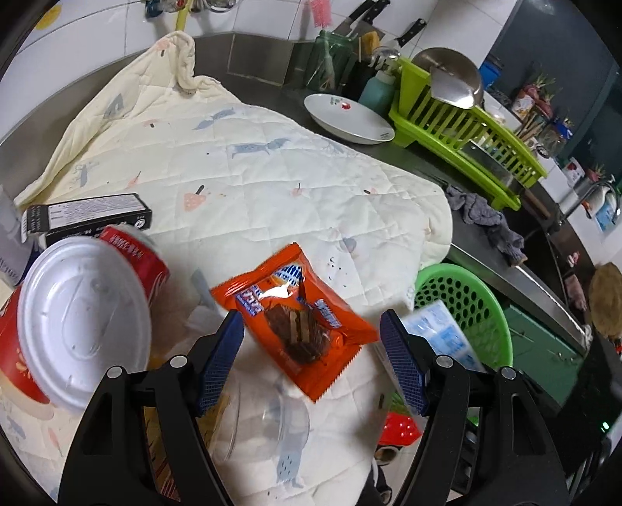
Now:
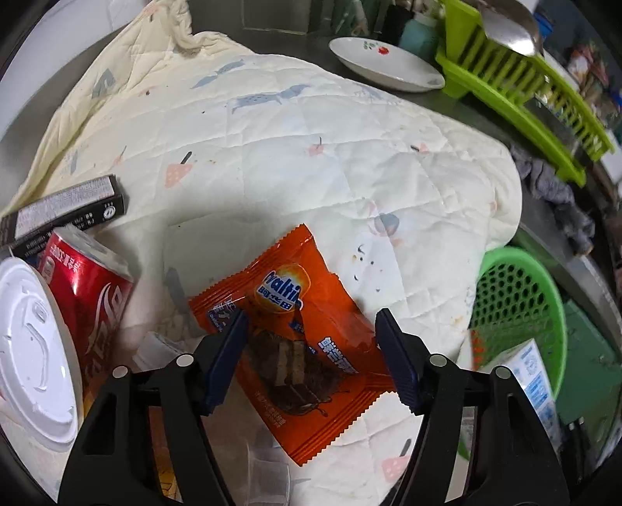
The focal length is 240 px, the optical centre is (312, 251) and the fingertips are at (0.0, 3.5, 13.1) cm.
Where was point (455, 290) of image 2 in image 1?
[399, 288]
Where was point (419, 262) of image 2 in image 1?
[372, 269]
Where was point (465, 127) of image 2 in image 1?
[407, 173]
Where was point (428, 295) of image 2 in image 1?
[380, 290]
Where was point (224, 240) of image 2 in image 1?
[238, 251]
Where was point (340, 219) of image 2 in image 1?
[317, 240]
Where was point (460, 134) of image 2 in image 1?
[402, 179]
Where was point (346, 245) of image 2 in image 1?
[322, 257]
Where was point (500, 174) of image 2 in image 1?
[433, 207]
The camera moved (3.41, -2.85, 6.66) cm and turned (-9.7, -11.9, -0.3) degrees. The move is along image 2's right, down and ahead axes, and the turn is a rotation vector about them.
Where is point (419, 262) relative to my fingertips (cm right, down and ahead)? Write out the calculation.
In image 1: (372, 269)
Lens distortion: small
Without the rotation = (372, 269) rotated by (9.7, 11.9, 0.3) degrees = (429, 228)
Parallax in y = 228 - 262 = -34 px
Pixels from centre = 228 - 251 = -23 px
Depth = (focal length · move down - pixels from centre · move ahead) / parallax = (240 · (-2.85) - (-23) · 6.66) / (-34) = (-684 - (-153.18)) / (-34) = -530.82 / (-34) = 15.6 cm
Right of the camera ≈ 7.4 cm
Down from the camera ≈ 0.8 cm
Offset = (right, down, depth) - fingertips = (7.4, 0.8, 15.6) - (0.0, 3.5, 13.1) = (7.4, -2.7, 2.5) cm
Would the fingertips close on that exact spot? no
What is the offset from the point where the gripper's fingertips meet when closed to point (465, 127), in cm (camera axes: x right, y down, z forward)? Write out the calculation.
In image 1: (407, 173)
Lens distortion: too large to triangulate
Estimated depth ≈ 20.9 cm
Right of the camera ≈ 17.7 cm
Down from the camera ≈ -14.3 cm
Offset = (right, down, depth) - fingertips = (17.7, -14.3, 20.9) - (0.0, 3.5, 13.1) = (17.7, -17.8, 7.8) cm
Would the fingertips close on that exact spot? no
